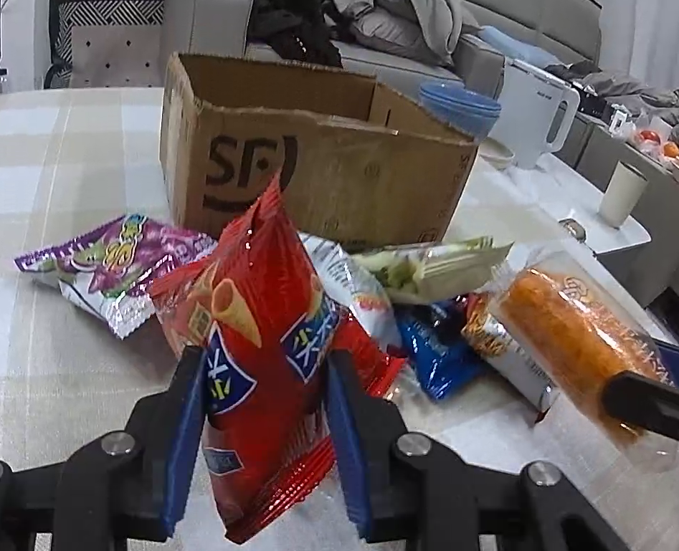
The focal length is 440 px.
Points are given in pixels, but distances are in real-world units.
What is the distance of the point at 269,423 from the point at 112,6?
2560mm

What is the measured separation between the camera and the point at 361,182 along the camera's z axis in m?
0.34

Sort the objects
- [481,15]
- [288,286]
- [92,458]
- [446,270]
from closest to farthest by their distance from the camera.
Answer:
[92,458] → [288,286] → [446,270] → [481,15]

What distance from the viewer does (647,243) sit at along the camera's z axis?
108.8cm

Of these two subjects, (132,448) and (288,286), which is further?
(288,286)

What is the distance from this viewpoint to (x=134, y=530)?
6.2 cm

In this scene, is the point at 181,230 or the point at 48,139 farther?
the point at 48,139

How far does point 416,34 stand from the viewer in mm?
2032

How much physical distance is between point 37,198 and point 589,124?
69.41 inches

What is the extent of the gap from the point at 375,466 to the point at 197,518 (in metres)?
0.16

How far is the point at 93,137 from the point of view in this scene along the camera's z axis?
0.46 meters

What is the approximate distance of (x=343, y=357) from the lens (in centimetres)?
11.7

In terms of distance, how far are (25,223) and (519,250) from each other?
0.53 metres

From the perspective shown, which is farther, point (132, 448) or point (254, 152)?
point (254, 152)

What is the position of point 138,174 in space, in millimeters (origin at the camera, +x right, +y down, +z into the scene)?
(-211, -107, 422)

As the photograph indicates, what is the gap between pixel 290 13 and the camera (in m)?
1.60

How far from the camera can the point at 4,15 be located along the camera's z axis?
1.20 m

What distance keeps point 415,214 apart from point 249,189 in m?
0.15

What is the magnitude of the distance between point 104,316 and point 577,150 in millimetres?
1765

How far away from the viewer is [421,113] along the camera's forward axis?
421 mm

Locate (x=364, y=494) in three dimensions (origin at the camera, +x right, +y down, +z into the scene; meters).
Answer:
(0.006, 0.040, 0.073)

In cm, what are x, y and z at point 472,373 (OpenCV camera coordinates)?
(9.8, 7.1, 30.6)

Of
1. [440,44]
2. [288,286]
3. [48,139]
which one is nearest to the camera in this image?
[288,286]
